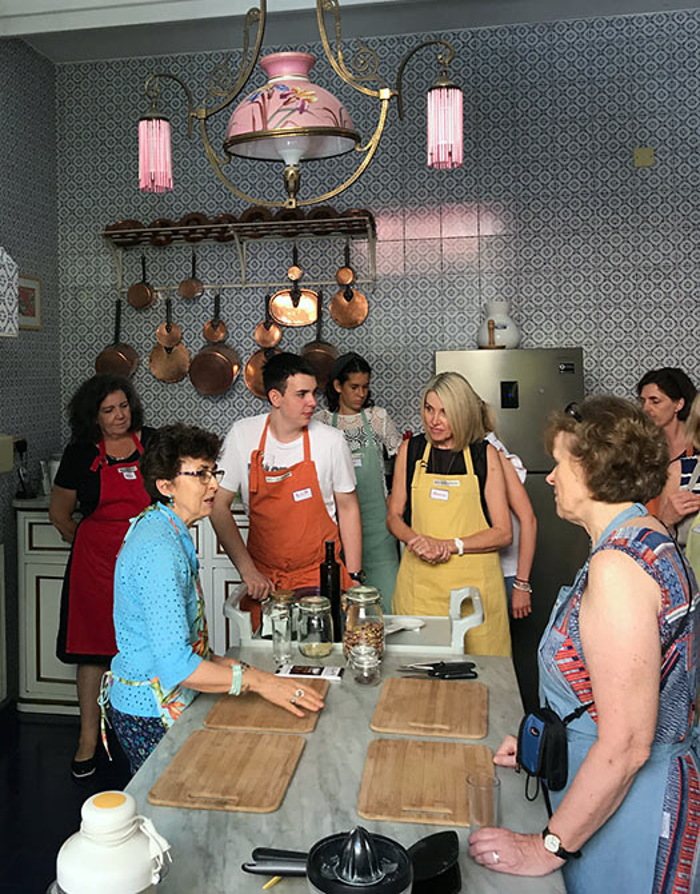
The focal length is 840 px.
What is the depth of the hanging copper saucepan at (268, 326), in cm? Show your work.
Endpoints: (270, 297), (255, 342)
Real size ≈ 27.0 cm
Apparent size = √((270 - 255)² + (342 - 297)²) = 47 px
Distance from the camera = focal length · real size / apparent size = 840 · 27.0 / 47 = 482.6 cm
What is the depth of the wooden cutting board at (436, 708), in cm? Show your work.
Endpoints: (375, 705), (489, 710)
Real size ≈ 25.5 cm
Apparent size = √((489 - 375)² + (710 - 705)²) = 114 px
Distance from the camera = focal length · real size / apparent size = 840 · 25.5 / 114 = 187.9 cm
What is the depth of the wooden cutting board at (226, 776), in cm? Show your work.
Endpoints: (149, 801), (304, 739)
Real size ≈ 31.7 cm
Apparent size = √((304 - 149)² + (801 - 739)²) = 167 px
Distance from the camera = focal length · real size / apparent size = 840 · 31.7 / 167 = 159.4 cm
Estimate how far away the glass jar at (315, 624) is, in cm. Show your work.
Endpoints: (313, 596), (316, 659)
Real size ≈ 17.0 cm
Apparent size = √((316 - 313)² + (659 - 596)²) = 63 px
Distance from the camera = focal length · real size / apparent size = 840 · 17.0 / 63 = 226.7 cm
